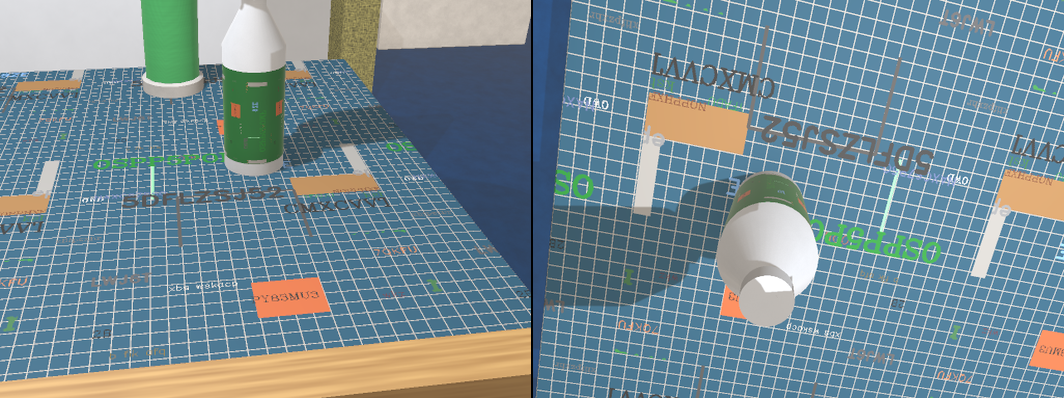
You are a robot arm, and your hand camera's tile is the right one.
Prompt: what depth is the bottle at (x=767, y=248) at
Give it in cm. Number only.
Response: 26.0

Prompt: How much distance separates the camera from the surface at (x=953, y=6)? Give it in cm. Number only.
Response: 39.4

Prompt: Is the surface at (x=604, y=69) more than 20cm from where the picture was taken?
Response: yes

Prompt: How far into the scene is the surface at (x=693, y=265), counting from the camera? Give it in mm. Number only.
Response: 440

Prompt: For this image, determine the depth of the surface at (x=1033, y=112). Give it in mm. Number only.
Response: 422

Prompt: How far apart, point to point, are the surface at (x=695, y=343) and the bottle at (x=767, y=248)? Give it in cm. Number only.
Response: 25.3

